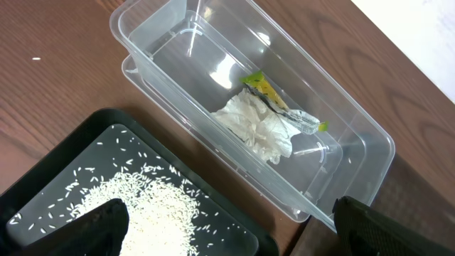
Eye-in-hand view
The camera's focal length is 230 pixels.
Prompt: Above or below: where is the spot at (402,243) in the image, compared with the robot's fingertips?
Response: The spot at (402,243) appears below the robot's fingertips in the image.

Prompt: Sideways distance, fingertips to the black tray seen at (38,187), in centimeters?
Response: I'd say 20.8 cm to the left.

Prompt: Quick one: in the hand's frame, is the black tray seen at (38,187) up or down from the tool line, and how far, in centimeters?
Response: The TCP, moving up or down in the end effector's frame to center on the black tray seen at (38,187), needs to go 9.6 cm down.

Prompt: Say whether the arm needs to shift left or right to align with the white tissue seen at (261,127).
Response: Right, no doubt.

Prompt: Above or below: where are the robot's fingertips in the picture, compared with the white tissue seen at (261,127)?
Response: In the picture, the robot's fingertips are below the white tissue seen at (261,127).

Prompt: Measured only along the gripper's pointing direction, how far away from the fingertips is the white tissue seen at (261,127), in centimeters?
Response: 19.6 cm ahead.

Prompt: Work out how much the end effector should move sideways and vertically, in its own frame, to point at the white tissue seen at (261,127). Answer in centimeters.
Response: Move 4.1 cm to the right and 5.7 cm down.

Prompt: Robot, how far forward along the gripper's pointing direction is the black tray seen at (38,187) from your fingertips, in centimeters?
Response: About 12.4 cm, forward only.

